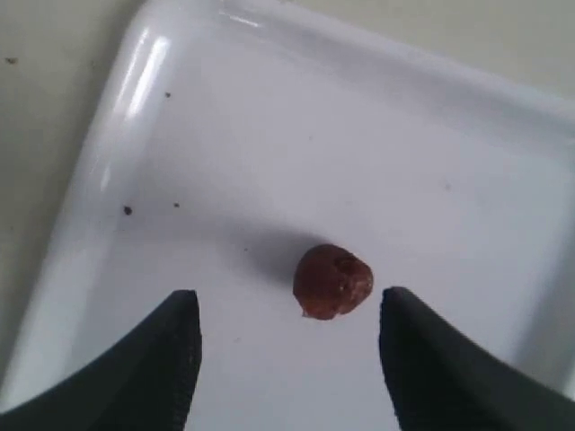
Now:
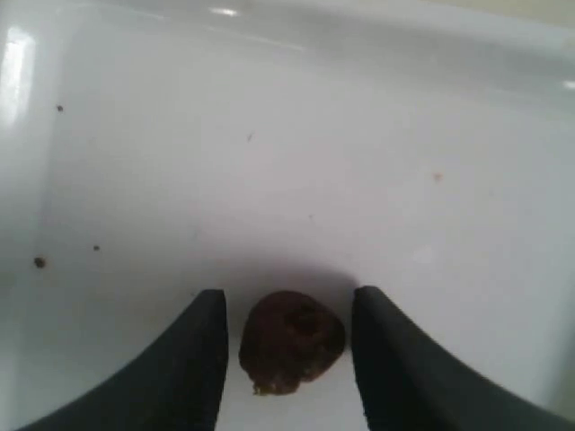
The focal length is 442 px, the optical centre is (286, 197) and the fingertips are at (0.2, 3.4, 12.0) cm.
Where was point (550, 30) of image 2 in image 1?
[524, 92]
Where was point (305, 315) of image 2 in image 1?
[345, 261]
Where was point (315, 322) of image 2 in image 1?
[353, 267]
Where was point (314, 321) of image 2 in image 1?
[353, 265]
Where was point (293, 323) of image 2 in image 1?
[337, 265]
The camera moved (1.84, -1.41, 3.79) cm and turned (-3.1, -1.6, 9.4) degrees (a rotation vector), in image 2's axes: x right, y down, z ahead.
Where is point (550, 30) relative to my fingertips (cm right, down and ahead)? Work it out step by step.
Match in image 1: (524, 92)
Lens distortion: too large to triangulate
Depth ~ 10.4 cm
Right of the camera = (x - centre x) * depth / focal length = (550 - 286) * 10.4 / 442 = 6.2 cm
Down from the camera = (y - centre y) * depth / focal length = (30 - 197) * 10.4 / 442 = -3.9 cm
Offset = (right, down, depth) - fingertips = (6.2, -3.9, 10.4) - (0.2, 3.4, 12.0) = (6.0, -7.3, -1.6) cm
Would the fingertips close on that exact spot? no
